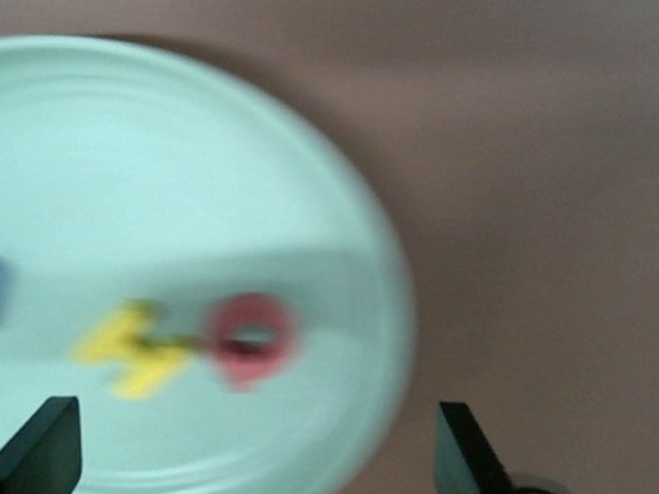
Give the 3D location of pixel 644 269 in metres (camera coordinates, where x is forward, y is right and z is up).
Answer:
(0.229, 0.116, -0.008)

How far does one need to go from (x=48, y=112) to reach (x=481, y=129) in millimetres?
138

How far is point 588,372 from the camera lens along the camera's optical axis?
0.814 feet

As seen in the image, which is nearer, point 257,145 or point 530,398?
point 257,145

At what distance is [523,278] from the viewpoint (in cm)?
22.6

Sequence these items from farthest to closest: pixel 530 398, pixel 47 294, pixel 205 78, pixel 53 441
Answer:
pixel 530 398 → pixel 47 294 → pixel 205 78 → pixel 53 441

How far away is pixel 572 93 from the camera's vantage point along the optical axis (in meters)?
0.20

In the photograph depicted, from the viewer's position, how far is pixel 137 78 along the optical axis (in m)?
0.17

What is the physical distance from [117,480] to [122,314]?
7.8 centimetres

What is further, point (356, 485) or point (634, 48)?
point (356, 485)

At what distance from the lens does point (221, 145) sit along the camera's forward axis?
189 millimetres

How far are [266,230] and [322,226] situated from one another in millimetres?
19

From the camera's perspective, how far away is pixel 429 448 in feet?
0.85

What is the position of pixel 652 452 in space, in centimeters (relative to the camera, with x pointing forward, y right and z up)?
(27.1, 13.8, -8.8)

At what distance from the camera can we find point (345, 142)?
19.7 cm

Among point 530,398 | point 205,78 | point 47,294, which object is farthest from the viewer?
point 530,398

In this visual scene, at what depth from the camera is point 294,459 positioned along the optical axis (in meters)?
0.24

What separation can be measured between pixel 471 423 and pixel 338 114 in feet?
0.33

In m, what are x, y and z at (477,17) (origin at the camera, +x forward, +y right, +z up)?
(0.183, 0.046, 0.071)

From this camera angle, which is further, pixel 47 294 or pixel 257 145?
pixel 47 294

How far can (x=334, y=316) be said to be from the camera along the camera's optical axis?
0.720 ft

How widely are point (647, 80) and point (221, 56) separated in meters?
0.14

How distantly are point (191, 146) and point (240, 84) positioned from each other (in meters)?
0.04
